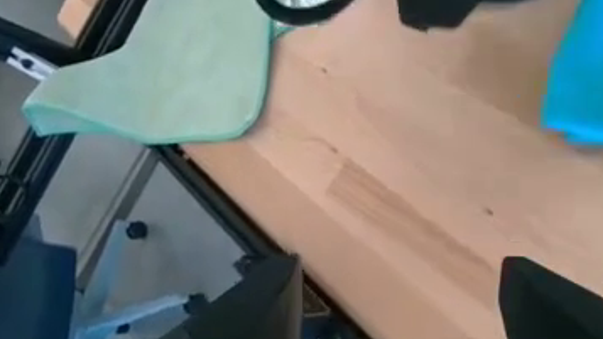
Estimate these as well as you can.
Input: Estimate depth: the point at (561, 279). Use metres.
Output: 0.087
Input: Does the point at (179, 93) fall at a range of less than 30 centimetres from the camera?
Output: no
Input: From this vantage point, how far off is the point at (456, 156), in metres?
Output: 0.396
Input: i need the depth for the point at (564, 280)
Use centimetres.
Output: 8.7
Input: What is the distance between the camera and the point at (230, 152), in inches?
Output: 21.4
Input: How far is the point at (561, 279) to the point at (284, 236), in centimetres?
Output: 39.9
